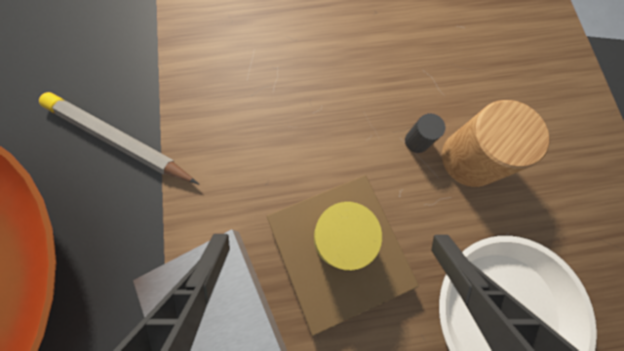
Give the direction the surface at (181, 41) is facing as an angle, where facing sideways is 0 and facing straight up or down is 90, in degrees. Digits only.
90
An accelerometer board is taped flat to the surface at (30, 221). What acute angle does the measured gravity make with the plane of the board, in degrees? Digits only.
54
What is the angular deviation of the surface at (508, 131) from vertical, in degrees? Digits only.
90
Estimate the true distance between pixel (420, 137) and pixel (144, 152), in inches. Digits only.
6.4
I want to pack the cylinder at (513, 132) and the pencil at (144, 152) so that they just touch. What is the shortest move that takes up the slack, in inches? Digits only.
5.9
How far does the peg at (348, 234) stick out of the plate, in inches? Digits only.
1.1
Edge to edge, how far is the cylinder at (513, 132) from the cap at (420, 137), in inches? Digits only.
0.3
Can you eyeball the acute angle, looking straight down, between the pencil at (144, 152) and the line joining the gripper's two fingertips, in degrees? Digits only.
28
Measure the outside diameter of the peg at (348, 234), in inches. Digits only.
1.2
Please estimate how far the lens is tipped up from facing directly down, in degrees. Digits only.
15
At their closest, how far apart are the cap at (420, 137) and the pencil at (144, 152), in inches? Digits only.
5.1
